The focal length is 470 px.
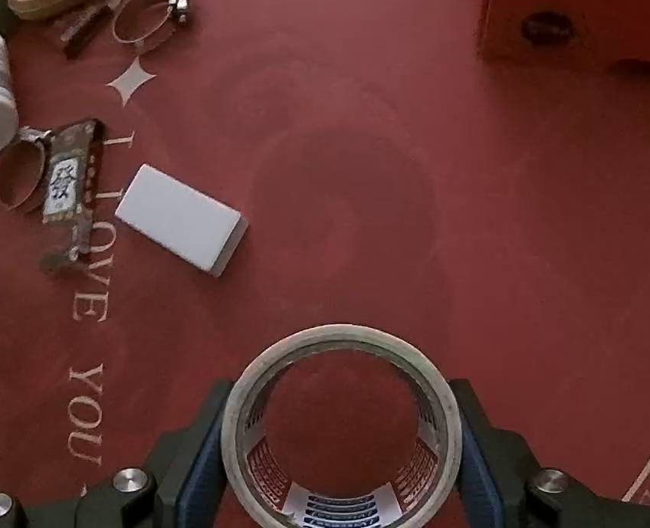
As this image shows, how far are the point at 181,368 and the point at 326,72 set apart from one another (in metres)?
0.13

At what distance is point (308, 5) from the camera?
0.618 feet

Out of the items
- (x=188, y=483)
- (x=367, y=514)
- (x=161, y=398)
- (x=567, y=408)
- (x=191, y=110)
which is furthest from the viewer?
(x=191, y=110)

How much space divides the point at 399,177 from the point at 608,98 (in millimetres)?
94

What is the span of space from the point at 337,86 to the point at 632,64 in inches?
4.82

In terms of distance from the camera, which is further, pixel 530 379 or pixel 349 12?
pixel 349 12

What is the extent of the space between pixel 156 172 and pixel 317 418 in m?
0.11

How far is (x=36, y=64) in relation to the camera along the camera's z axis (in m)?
0.22

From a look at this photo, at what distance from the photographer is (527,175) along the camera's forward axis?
0.16 m

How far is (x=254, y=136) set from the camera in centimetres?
17.9

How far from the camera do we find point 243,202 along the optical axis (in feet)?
0.57

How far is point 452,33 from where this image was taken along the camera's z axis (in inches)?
6.83

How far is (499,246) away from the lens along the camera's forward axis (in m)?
0.15

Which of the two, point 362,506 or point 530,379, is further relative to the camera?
point 530,379

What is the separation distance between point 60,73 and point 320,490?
0.773ft

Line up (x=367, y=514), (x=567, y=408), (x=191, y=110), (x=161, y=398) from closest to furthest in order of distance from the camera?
(x=367, y=514) → (x=567, y=408) → (x=161, y=398) → (x=191, y=110)

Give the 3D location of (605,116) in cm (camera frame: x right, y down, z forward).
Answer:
(10.9, -5.8, 15.6)

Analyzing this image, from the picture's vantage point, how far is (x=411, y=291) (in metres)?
0.16

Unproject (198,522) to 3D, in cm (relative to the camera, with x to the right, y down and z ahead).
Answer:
(-2.4, 4.8, 7.7)

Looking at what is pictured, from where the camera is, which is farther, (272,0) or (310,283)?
(272,0)

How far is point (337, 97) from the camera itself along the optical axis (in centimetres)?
17.6

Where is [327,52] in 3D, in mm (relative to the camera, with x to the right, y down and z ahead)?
(1, -87, 181)

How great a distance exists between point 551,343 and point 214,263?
11.8 cm
